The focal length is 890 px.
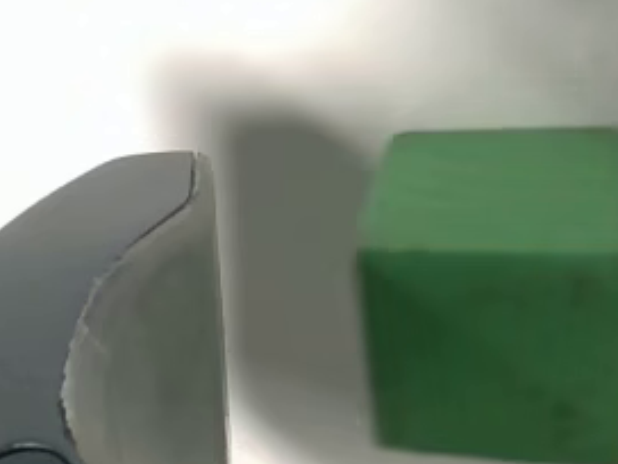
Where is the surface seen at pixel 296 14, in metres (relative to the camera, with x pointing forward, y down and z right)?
(0.158, -0.038, -0.002)

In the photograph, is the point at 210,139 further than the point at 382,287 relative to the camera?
Yes

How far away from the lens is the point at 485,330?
0.451 ft

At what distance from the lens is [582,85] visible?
0.506ft

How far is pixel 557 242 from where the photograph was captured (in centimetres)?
13.0

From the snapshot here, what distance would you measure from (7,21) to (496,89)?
0.307 feet

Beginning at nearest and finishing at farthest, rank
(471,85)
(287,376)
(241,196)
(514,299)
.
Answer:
(514,299), (471,85), (241,196), (287,376)

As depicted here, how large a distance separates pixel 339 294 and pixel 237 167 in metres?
0.035

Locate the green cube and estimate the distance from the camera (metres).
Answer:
(510, 292), 0.134 metres

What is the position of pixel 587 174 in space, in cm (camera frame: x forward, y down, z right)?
(14.5, -0.9, 4.3)

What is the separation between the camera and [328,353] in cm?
19.6

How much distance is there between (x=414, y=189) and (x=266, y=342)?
2.55 inches

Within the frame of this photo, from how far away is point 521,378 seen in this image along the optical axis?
14.0cm

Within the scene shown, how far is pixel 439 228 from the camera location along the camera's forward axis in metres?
0.137

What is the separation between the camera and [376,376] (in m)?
0.147

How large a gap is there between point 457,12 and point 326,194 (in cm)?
4.3

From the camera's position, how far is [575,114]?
15.7cm

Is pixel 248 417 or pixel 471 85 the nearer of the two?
pixel 471 85
